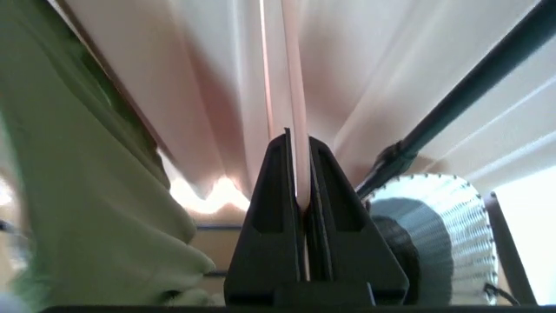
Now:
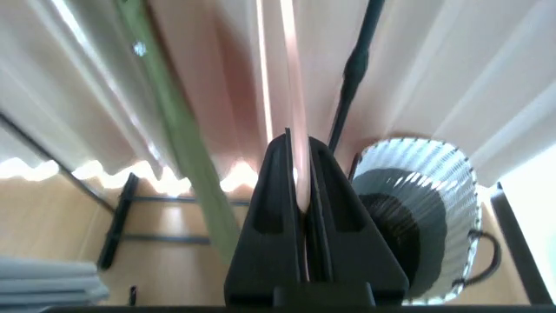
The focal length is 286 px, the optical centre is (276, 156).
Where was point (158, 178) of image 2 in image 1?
hidden
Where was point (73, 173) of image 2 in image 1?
hidden
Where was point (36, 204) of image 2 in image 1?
out of view
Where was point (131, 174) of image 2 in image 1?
hidden
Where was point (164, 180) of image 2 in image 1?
hidden
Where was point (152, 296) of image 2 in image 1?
out of view
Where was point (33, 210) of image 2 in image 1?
out of view
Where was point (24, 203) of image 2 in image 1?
out of view
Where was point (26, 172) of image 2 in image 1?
out of view
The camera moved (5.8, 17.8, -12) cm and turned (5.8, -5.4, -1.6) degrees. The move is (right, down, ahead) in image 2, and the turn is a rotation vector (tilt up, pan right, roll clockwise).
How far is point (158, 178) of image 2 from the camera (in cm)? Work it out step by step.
Same point in image 1: hidden, so can't triangulate
Depth by eye ~ 114.1 cm
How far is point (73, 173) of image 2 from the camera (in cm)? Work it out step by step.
Same point in image 1: hidden, so can't triangulate
Depth by eye ~ 106.7 cm
